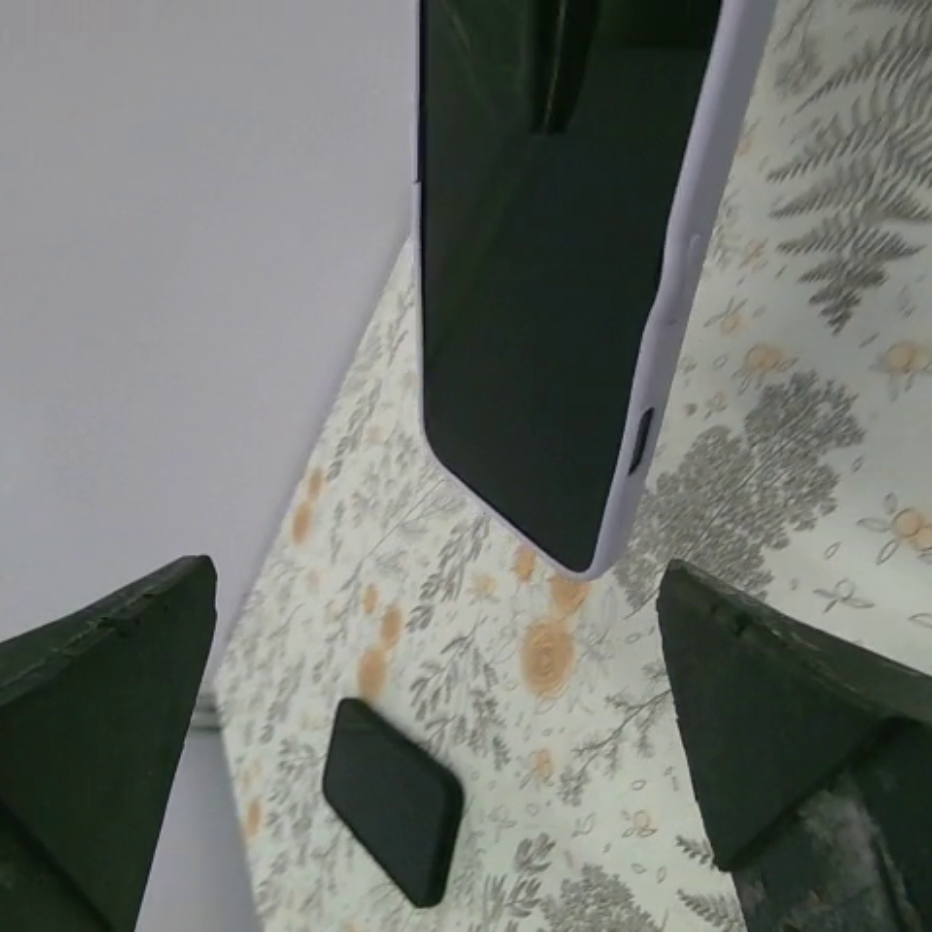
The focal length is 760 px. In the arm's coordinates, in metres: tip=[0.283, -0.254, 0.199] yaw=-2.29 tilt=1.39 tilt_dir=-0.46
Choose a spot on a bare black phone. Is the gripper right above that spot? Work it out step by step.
Bare black phone: pixel (389, 791)
Spot straight below the gripper: (900, 659)
Offset right in the picture ≈ -0.313 m
Offset up in the picture ≈ -0.044 m
Picture right, in the arm's axes = (cos(yaw), sin(yaw)) = (cos(-2.29), sin(-2.29)) = (-0.659, -0.752)
Picture up, in the arm's axes = (-sin(yaw), cos(yaw)) = (0.752, -0.659)
Move = offset right * picture right + offset up * picture up = -0.313 * (-0.659, -0.752) + (-0.044) * (0.752, -0.659) = (0.173, 0.264) m
Target = tip + move = (0.283, -0.254) + (0.173, 0.264) = (0.456, 0.010) m
Distance to move = sqrt(0.173^2 + 0.264^2) = 0.316 m
Lined up (within 0.02 m)? 0.316 >= 0.02, so no
